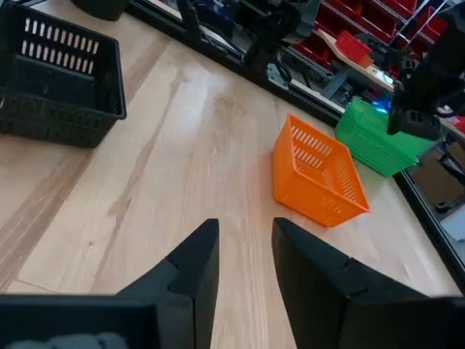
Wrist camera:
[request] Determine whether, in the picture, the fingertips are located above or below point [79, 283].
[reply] above
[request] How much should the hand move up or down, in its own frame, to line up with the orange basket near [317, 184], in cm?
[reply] 7.4 cm down
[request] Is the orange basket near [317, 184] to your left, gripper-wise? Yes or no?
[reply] no
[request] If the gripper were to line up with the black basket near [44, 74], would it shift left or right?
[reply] left
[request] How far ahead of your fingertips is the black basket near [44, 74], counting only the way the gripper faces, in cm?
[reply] 26.1 cm
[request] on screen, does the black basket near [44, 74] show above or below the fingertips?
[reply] above
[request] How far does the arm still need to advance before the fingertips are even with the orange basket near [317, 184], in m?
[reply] 0.227 m
